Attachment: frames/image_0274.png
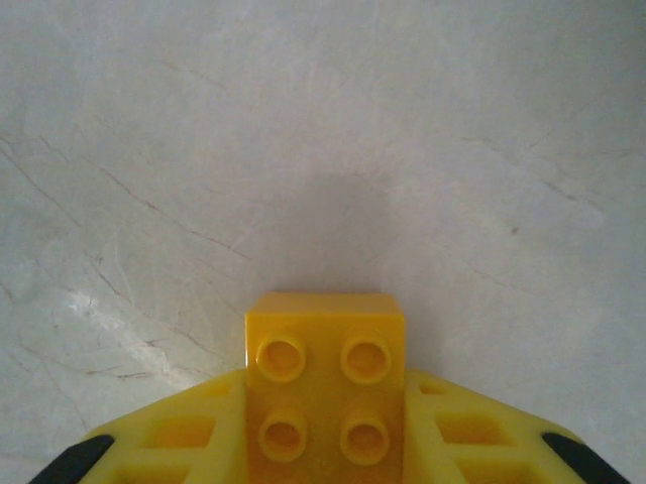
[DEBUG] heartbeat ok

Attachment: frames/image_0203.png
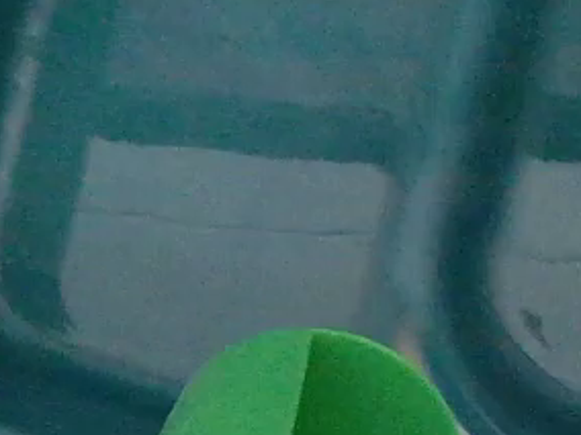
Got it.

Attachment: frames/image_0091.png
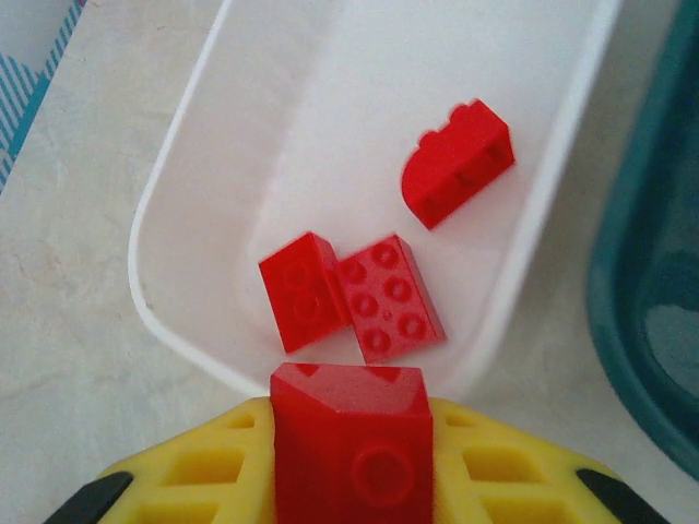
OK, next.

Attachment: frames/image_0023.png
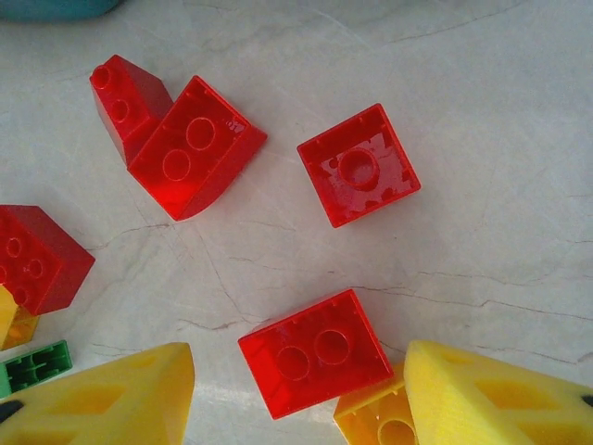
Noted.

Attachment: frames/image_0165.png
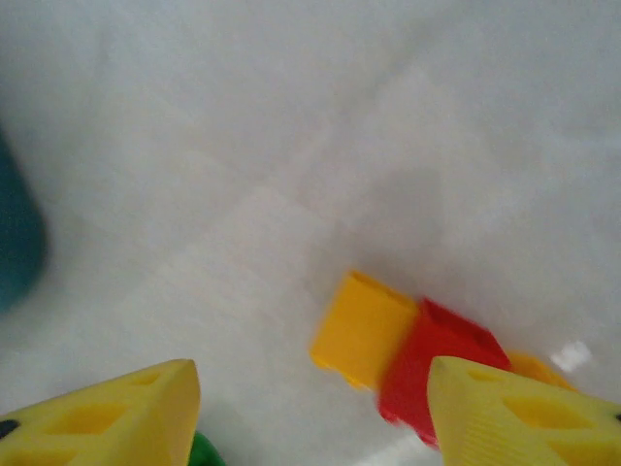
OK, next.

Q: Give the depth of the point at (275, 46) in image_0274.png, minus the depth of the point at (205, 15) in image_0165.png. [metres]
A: -0.074 m.
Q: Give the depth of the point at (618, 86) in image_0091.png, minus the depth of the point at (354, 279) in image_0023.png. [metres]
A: 0.031 m.
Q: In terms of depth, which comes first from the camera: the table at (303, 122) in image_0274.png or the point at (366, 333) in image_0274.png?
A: The point at (366, 333) in image_0274.png.
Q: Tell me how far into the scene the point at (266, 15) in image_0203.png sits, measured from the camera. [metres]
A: 0.250 m.
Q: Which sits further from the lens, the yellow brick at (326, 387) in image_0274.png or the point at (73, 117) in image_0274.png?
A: The point at (73, 117) in image_0274.png.
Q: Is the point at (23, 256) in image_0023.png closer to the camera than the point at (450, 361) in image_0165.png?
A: No.
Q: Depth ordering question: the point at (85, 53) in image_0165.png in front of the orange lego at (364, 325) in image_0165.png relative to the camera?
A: No.
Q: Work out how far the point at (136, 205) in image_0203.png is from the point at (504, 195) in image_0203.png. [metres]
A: 0.111 m.
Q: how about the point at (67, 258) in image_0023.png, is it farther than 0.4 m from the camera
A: No.
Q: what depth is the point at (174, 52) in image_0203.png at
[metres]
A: 0.257 m.
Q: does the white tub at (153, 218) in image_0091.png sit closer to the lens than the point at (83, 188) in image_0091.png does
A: Yes.
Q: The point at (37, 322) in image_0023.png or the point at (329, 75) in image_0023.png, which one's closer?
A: The point at (329, 75) in image_0023.png.
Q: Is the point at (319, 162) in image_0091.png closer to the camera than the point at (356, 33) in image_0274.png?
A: No.
